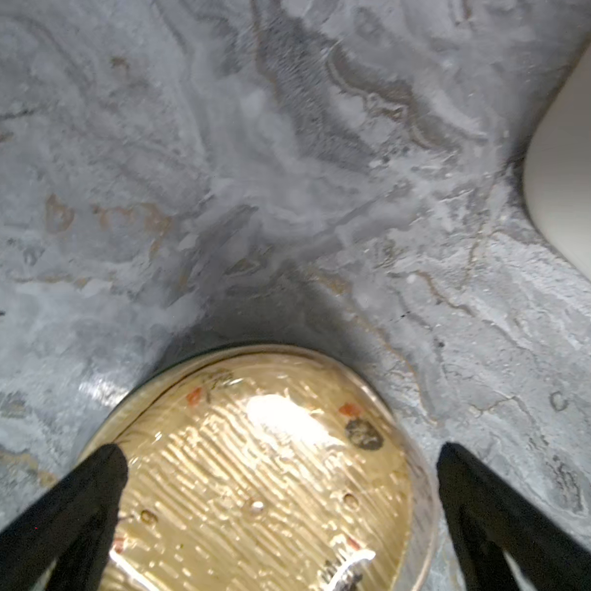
> How much should the hand move up or down, in its own frame, to line up with the tan ribbed dish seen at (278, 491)?
Options: 6 cm down | 6 cm up
6 cm down
> How far does the camera sit from the tan ribbed dish?
Options: 5 cm | 3 cm | 9 cm | 15 cm
15 cm
